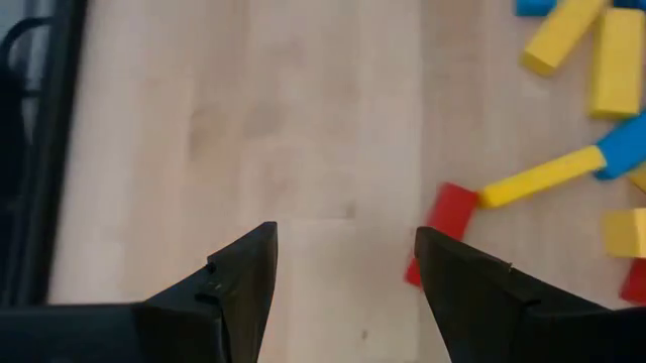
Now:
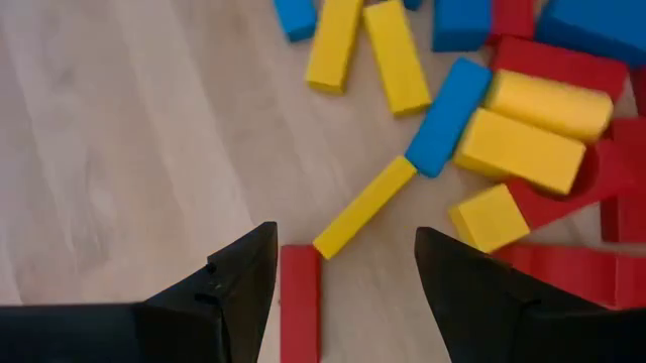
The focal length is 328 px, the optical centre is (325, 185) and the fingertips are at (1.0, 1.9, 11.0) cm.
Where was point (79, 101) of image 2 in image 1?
out of view
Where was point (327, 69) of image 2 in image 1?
[548, 49]
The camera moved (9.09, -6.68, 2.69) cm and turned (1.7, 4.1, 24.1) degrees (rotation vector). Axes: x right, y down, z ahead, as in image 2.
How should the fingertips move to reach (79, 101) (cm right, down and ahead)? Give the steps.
Same point in image 1: out of view, so can't triangulate
Estimated depth ≈ 25.6 cm
Right of the camera ≈ -19.5 cm
Down from the camera ≈ -6.7 cm
From the fingertips = (right, down, depth) - fingertips = (-19.5, -6.7, 25.6) - (1.0, 1.9, 11.0) = (-20.5, -8.6, 14.6) cm
Between the fingers? no
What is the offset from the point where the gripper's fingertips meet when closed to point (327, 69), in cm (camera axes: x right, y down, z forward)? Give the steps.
Same point in image 1: (548, 49)
Lens distortion: small
Without the rotation = (548, 49) rotated by (-1.7, -4.1, -24.1) degrees = (445, -5)
Shift in x = 445 - 327 = 118 px
Pixels from centre = 445 - 325 = 120 px
Depth = (focal length × move right - pixels from centre × move ahead) / shift = (328 × 9.09 - 120 × 2.69) / 118 = (2981.52 - 322.8) / 118 = 2658.72 / 118 = 22.5 cm
Right of the camera = (x - centre x) × depth / focal length = (327 - 325) × 22.5 / 328 = 0.1 cm
Down from the camera = (y - centre y) × depth / focal length = (69 - 185) × 22.5 / 328 = -8.0 cm
From the fingertips = (right, down, depth) - fingertips = (0.1, -8.0, 22.5) - (1.0, 1.9, 11.0) = (-0.9, -9.9, 11.5) cm
Between the fingers? no
